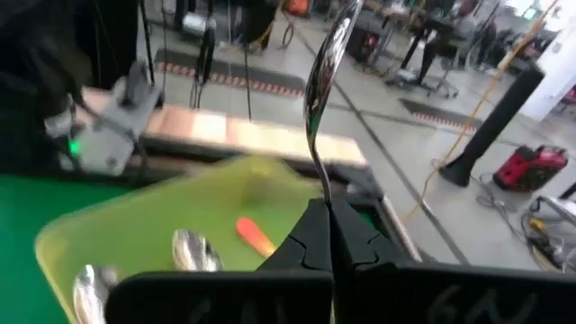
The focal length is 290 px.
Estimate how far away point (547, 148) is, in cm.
243.1
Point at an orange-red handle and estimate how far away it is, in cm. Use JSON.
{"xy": [250, 233], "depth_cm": 28.0}
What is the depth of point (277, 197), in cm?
29.6
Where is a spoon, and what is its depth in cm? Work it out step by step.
Position in the image: (194, 255)
Endpoints: (173, 249), (216, 251)
Apparent size = sqrt((216 - 173)**2 + (251 - 249)**2) = 43 px
Physical size ~ 3.3 cm
Depth = focal length * physical size / apparent size = 290 * 3.3 / 43 = 22.3 cm
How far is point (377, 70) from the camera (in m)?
4.30
